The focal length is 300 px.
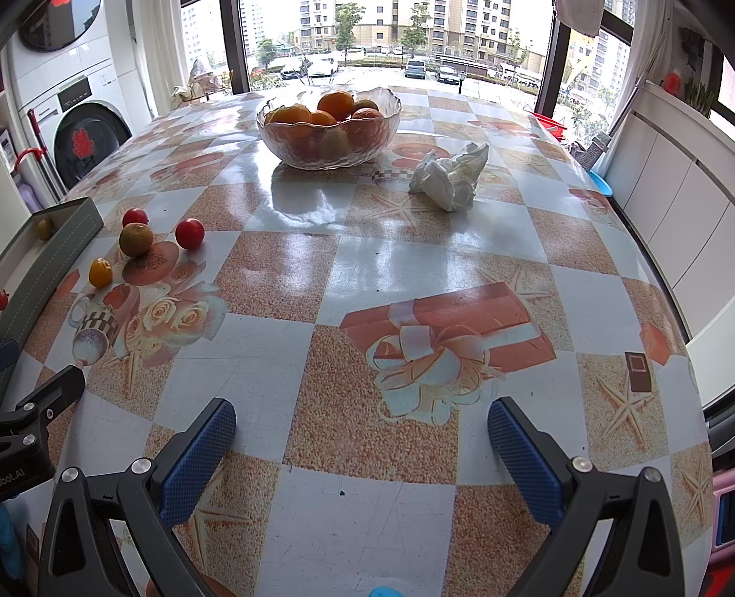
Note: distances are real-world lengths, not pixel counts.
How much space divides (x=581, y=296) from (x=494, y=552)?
14.7 cm

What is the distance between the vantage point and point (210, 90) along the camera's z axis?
1.083 metres

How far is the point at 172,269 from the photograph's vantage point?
0.525 ft

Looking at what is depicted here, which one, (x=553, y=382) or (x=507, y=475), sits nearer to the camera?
(x=507, y=475)

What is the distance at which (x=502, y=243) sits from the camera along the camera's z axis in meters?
0.174

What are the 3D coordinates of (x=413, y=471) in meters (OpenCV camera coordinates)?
(0.017, 0.063, 0.096)

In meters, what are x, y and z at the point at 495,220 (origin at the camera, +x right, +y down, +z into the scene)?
(0.088, -0.055, 0.189)

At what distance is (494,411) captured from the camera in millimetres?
102

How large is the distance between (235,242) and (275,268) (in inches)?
1.57

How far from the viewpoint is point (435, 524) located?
0.083m

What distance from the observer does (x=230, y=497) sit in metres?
0.086

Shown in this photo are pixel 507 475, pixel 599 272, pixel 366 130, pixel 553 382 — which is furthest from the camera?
pixel 366 130

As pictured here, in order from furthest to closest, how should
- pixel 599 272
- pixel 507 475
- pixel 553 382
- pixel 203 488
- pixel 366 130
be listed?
pixel 366 130 > pixel 599 272 > pixel 553 382 > pixel 507 475 > pixel 203 488

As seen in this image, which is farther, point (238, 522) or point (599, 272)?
point (599, 272)

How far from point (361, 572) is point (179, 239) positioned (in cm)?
19.9

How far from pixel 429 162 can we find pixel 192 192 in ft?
0.644

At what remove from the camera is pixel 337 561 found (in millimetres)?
74

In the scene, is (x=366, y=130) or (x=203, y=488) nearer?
(x=203, y=488)

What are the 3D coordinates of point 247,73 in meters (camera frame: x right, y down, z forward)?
(-0.668, -1.301, 1.252)

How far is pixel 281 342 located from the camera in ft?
0.424

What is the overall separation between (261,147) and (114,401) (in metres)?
0.263

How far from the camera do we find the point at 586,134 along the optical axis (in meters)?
1.320

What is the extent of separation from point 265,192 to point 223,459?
0.184m
